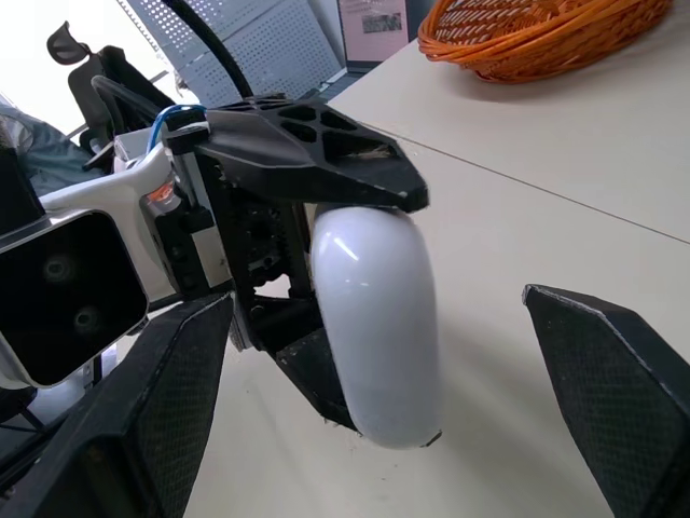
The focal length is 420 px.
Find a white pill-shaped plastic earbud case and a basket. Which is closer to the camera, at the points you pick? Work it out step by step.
White pill-shaped plastic earbud case: pixel (372, 274), depth ≈ 6.7 cm
Basket: pixel (509, 40), depth ≈ 35.2 cm
Depths: 6.7 < 35.2
Closer: white pill-shaped plastic earbud case
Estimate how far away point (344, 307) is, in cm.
7.0
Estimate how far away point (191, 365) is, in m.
0.074
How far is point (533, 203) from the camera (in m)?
0.307
